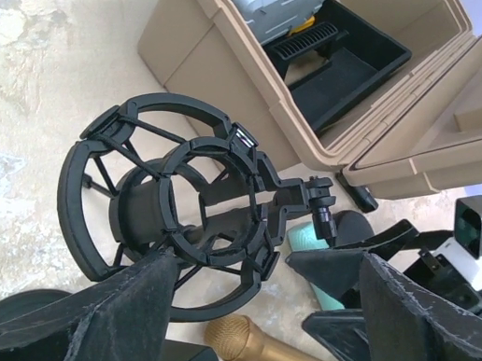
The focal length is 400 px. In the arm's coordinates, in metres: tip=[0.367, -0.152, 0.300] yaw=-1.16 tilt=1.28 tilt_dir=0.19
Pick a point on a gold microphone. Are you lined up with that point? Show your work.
Gold microphone: at (234, 337)
Spot straight below the gripper: (96, 310)
Error right in the image ≈ 0.123 m
Error up in the image ≈ -0.022 m
Image right, in the arm's axes = (cos(yaw), sin(yaw)) = (cos(-1.16), sin(-1.16)) = (0.399, -0.917)
Image up, in the arm's axes = (-sin(yaw), cos(yaw)) = (0.917, 0.399)
Move = error right × image right + error up × image up = 0.123 × (0.399, -0.917) + (-0.022) × (0.917, 0.399) = (0.029, -0.122) m
Goal = tip + move = (0.367, -0.152) + (0.029, -0.122) = (0.396, -0.274) m
Distance to move = √(0.029² + (-0.122)²) = 0.125 m
Lined up (within 0.02 m)? 0.125 ≥ 0.02, so no
